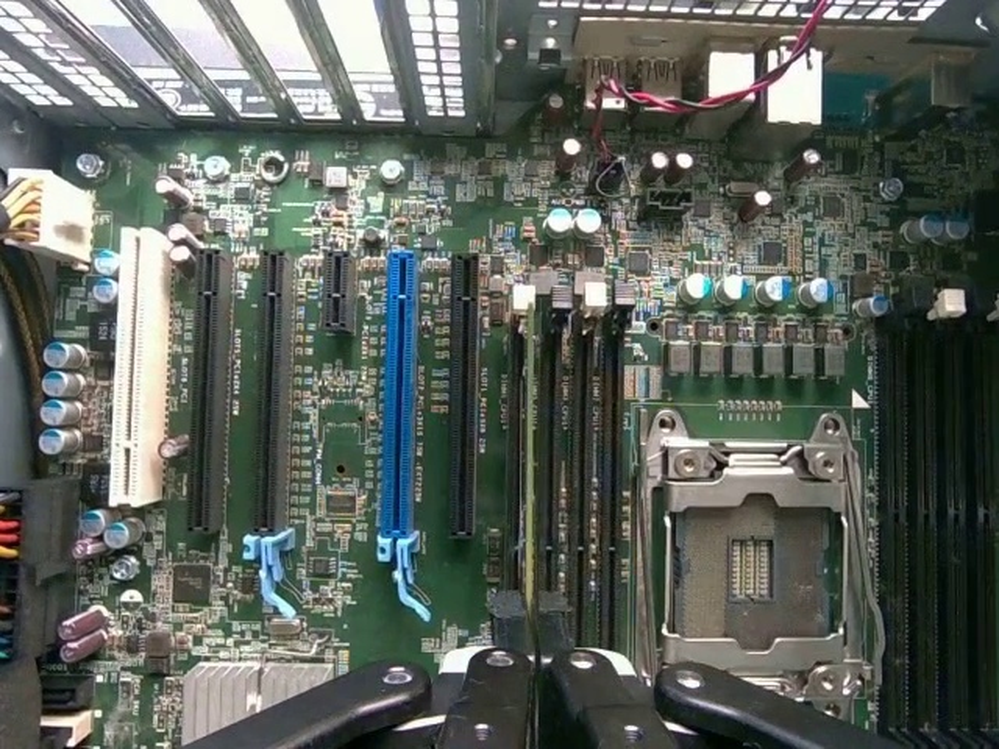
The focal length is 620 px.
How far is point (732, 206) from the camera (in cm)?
21.1
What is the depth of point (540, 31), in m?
0.180
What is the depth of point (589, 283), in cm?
19.0
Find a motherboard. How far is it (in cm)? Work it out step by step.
Position in the image: (380, 386)
Opposite edges: (42, 442), (878, 416)
Size in the image = sqrt((878 - 42)**2 + (442 - 416)**2) = 836 px
Real size ~ 27.5 cm
Distance = focal length * real size / size in the image = 620 * 27.5 / 836 = 20.4 cm
